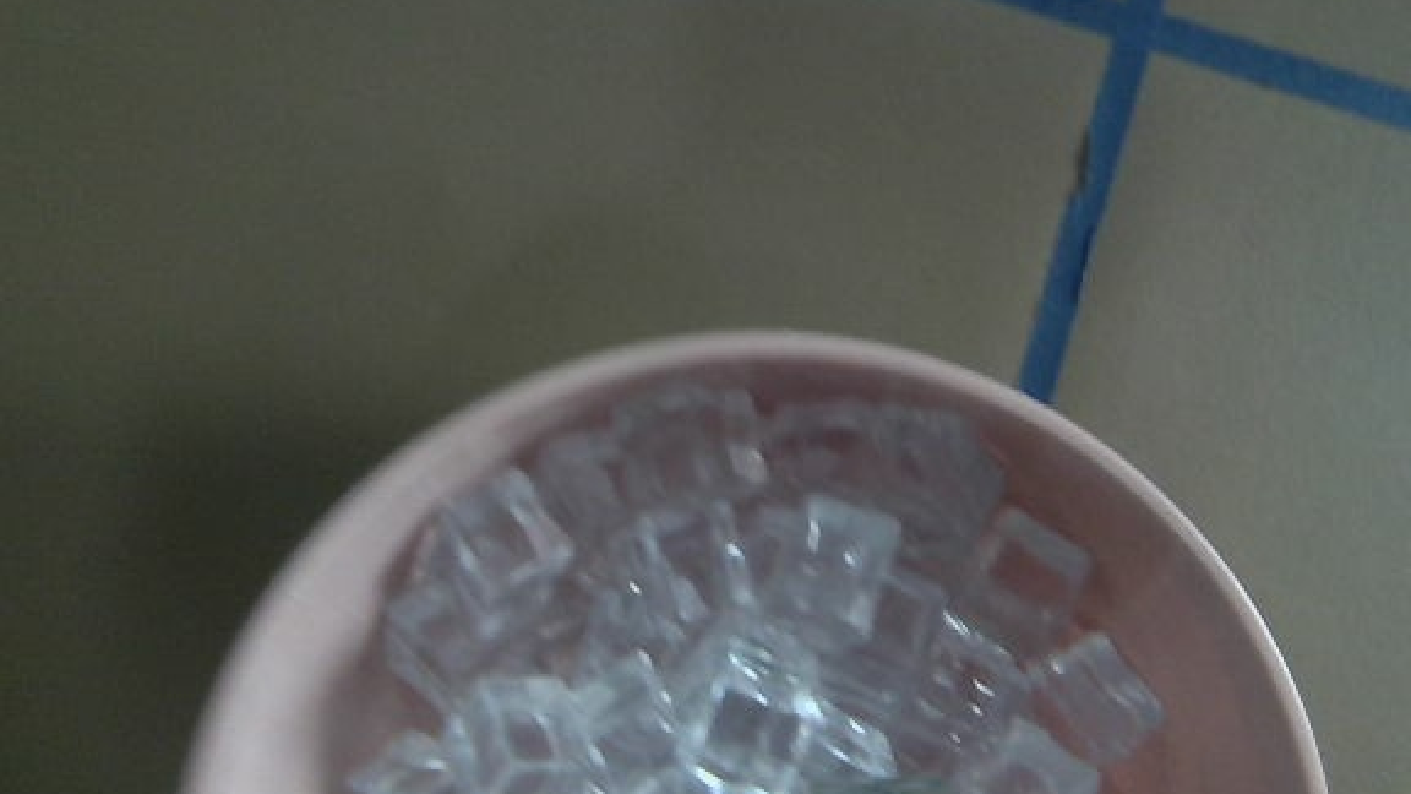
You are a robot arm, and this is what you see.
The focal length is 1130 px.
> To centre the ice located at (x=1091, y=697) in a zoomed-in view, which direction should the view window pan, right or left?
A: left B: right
B
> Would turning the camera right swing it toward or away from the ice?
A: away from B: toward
B
